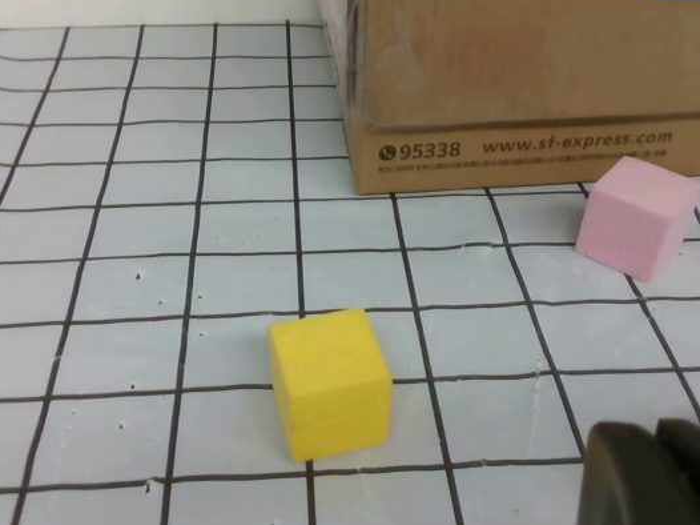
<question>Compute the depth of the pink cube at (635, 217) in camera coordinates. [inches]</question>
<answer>Its depth is about 14 inches.</answer>
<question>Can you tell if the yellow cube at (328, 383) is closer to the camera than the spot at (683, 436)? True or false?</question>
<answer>false</answer>
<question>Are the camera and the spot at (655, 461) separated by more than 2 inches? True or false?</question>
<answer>true</answer>
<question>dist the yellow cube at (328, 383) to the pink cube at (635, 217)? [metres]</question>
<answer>It comes to 0.16 metres.</answer>
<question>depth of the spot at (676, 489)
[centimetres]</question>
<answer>Roughly 9 centimetres from the viewpoint.</answer>
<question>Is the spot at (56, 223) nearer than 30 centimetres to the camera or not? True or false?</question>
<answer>false</answer>
